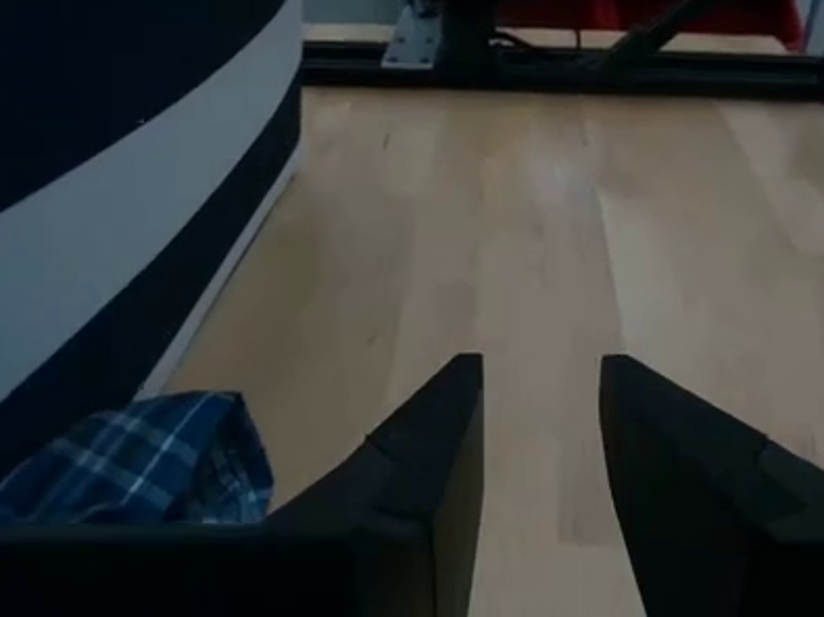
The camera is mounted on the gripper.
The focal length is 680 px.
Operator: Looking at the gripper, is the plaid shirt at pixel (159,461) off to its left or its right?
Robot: left
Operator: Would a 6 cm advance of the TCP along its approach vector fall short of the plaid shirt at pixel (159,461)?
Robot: yep
